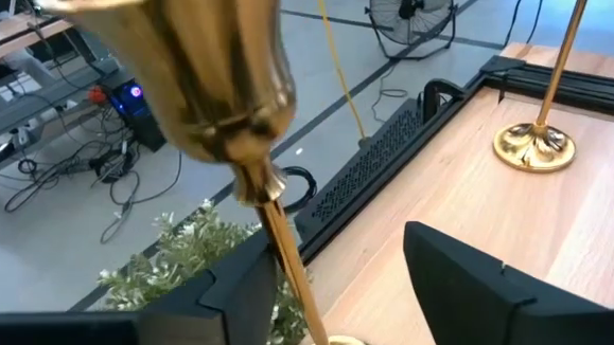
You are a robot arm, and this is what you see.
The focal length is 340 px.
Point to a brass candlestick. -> (221,120)
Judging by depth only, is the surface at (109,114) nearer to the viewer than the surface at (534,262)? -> No
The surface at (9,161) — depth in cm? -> The camera depth at the surface at (9,161) is 216.0 cm.
